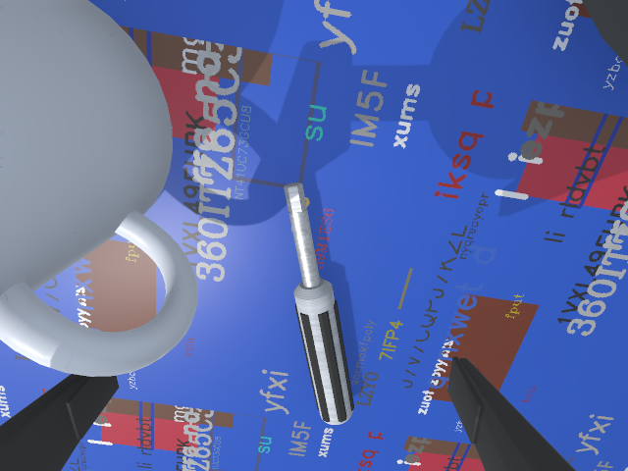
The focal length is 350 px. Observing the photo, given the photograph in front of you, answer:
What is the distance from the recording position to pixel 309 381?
17.5 cm

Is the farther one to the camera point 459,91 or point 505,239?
point 505,239

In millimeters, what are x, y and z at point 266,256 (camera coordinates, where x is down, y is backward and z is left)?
(9, -150, 20)

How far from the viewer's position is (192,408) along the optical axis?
0.183 m

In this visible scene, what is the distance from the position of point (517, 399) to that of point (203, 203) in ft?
0.589

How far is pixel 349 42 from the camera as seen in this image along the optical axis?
0.120m

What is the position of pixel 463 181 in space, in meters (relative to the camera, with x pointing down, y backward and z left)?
(-0.021, -0.137, -0.058)

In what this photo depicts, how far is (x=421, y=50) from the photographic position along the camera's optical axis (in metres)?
0.121

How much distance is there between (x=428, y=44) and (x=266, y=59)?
0.056 m

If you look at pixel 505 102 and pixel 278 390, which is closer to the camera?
pixel 505 102

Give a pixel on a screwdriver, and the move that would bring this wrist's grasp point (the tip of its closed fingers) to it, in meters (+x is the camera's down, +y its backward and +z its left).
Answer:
(319,321), offset (-0.001, -0.049, -0.011)

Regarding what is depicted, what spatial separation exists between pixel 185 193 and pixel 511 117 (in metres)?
0.126

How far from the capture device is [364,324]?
162 millimetres

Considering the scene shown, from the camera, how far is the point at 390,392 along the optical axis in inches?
6.97

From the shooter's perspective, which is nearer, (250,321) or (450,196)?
(450,196)

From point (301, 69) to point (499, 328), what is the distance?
0.141 m

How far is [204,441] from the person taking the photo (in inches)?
7.54

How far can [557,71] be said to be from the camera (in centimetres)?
12.2
